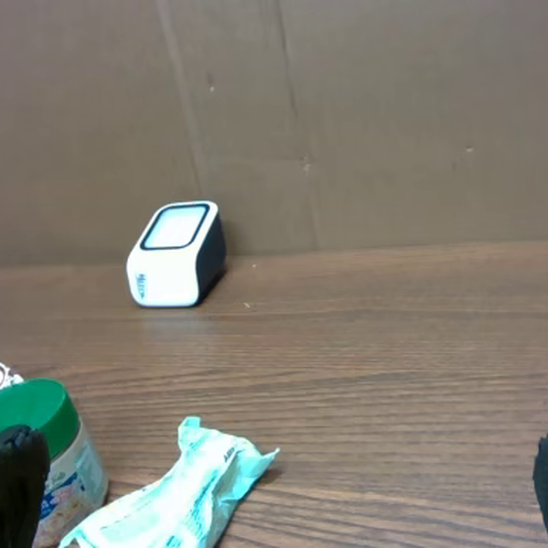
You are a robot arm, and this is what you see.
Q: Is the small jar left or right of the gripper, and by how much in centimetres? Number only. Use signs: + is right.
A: -16.4
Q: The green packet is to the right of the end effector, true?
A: no
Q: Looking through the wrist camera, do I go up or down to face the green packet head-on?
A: down
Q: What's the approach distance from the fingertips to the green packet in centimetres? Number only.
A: 12.2
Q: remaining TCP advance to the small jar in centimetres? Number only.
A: 16.5
